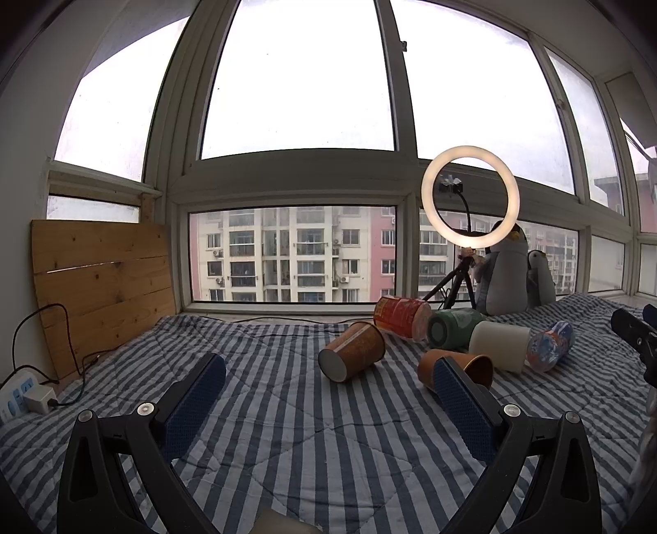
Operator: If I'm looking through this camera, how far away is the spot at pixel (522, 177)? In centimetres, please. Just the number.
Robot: 69.1
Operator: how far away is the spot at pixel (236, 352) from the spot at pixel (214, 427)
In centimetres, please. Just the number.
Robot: 21.0
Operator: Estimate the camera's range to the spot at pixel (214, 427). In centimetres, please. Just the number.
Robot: 22.1
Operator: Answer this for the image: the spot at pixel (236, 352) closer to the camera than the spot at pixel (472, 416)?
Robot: No
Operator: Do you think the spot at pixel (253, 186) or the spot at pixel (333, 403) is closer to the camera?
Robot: spot at pixel (333, 403)
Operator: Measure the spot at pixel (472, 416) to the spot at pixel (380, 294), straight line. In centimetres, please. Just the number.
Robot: 70.3
